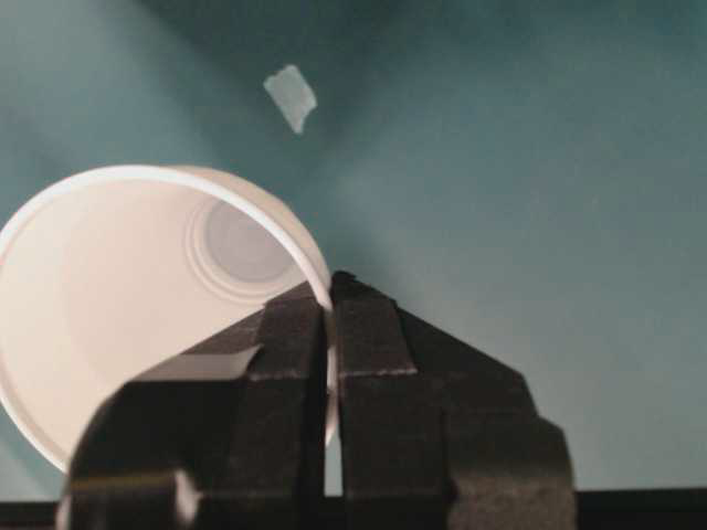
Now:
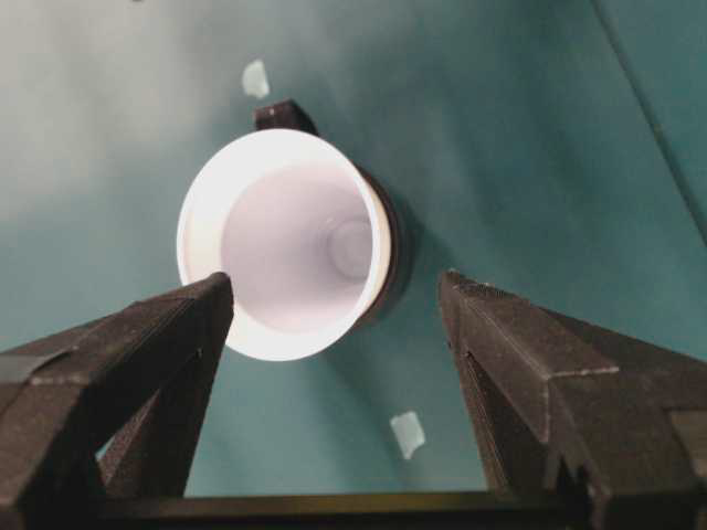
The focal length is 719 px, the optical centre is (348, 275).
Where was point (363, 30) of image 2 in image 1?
out of view
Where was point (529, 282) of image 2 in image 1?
out of view
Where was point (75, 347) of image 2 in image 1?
on the gripper
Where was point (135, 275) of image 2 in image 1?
out of view
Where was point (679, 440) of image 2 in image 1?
on the gripper
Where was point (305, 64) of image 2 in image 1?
out of view
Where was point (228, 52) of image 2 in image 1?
out of view
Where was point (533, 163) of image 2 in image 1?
out of view
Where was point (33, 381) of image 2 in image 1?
on the gripper
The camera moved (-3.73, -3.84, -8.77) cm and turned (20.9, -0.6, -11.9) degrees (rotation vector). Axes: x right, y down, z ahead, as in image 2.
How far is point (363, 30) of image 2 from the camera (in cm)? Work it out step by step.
Same point in image 1: out of view, so can't triangulate
Depth by eye: about 34.2 cm
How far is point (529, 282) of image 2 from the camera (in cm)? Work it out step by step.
Same point in image 1: out of view, so can't triangulate
Depth by eye: about 32.1 cm
